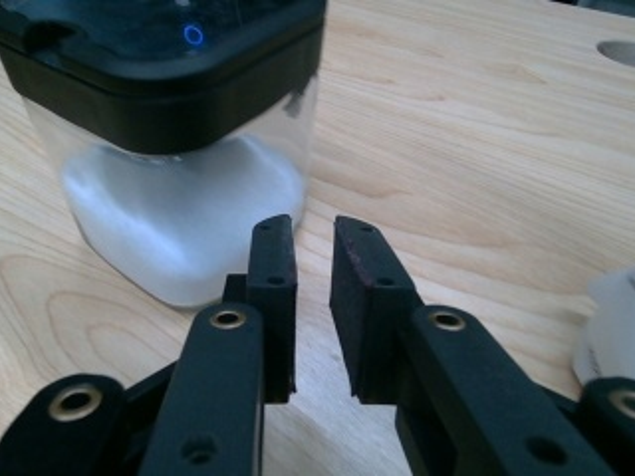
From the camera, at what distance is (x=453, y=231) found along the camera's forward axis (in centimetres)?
18.6

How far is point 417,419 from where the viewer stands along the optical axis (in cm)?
7.3

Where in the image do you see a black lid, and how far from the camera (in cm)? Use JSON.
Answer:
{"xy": [157, 60], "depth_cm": 8.8}

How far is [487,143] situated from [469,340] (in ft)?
0.624

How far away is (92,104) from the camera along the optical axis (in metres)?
0.092

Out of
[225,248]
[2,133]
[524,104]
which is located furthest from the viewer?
[524,104]

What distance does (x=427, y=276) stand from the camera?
0.548 ft

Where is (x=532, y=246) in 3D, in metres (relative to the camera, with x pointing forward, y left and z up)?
(0.183, -0.087, -0.004)

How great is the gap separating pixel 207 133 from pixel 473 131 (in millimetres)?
183

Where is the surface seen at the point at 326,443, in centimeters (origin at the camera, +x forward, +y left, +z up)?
(12.1, -0.2, -5.7)

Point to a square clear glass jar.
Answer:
(185, 199)

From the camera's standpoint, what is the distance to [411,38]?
0.325 metres

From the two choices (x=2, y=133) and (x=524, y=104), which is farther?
(x=524, y=104)

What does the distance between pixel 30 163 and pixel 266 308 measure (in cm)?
18.0

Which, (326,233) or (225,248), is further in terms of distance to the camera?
(326,233)

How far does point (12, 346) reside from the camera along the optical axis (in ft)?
0.424

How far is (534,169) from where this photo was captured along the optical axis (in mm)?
222

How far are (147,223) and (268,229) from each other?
0.051 metres

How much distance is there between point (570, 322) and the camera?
0.159 meters
